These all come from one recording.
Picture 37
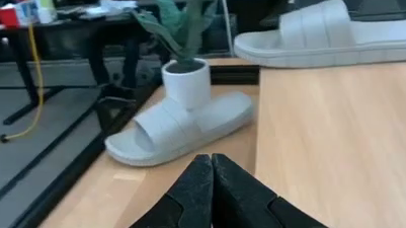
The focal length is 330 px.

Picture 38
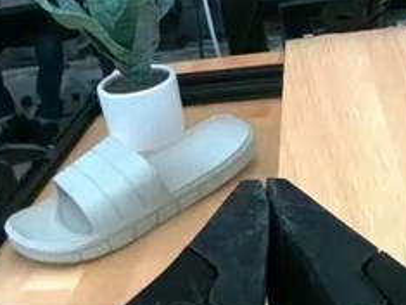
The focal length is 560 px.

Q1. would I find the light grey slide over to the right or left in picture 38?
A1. Left.

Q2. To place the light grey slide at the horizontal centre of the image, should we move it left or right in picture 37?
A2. Left.

